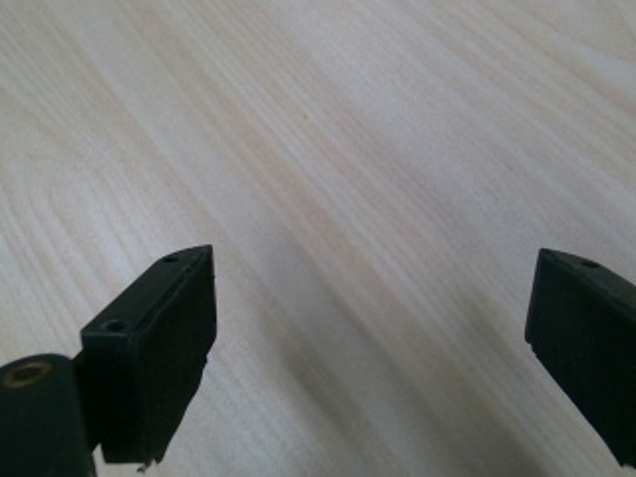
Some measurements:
Input: What's the distance from my viewpoint to point (446, 313)?
A. 0.082 m
B. 0.122 m
Output: B
Input: What's the distance from my viewpoint to point (225, 299)?
A. 0.131 m
B. 0.216 m
C. 0.354 m
D. 0.580 m
Output: A
Input: What's the distance from my viewpoint to point (332, 305)?
A. 0.071 m
B. 0.040 m
C. 0.127 m
Output: C
Input: What's the distance from my viewpoint to point (400, 301)?
A. 0.222 m
B. 0.125 m
Output: B
Input: What's the distance from my viewpoint to point (197, 130)?
A. 0.143 m
B. 0.086 m
Output: A
